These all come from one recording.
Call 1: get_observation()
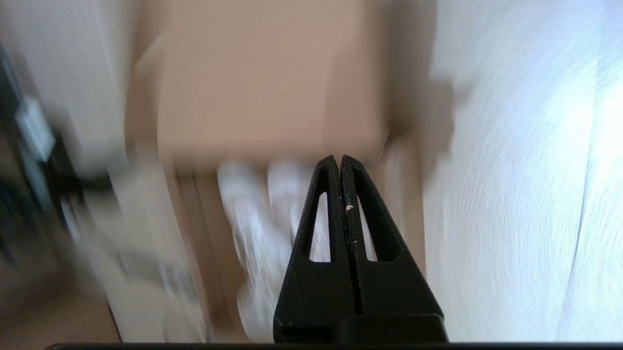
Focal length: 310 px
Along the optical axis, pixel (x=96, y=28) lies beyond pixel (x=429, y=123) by 289 mm.
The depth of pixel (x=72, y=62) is 725 mm.
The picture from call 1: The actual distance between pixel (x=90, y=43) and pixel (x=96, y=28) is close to 42 mm.
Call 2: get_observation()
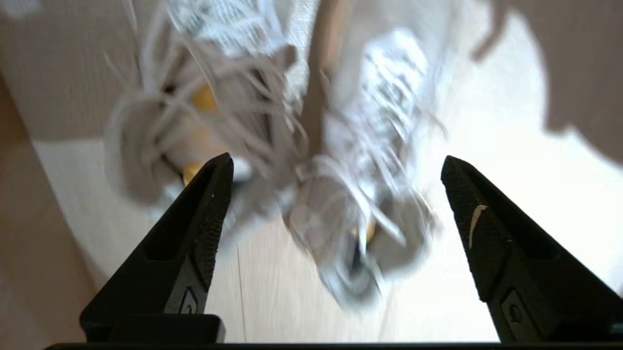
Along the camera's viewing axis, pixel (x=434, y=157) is 338 mm out.
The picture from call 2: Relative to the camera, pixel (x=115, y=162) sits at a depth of 270 mm.
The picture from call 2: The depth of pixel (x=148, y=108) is 248 mm.
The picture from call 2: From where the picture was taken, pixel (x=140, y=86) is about 240 mm away.
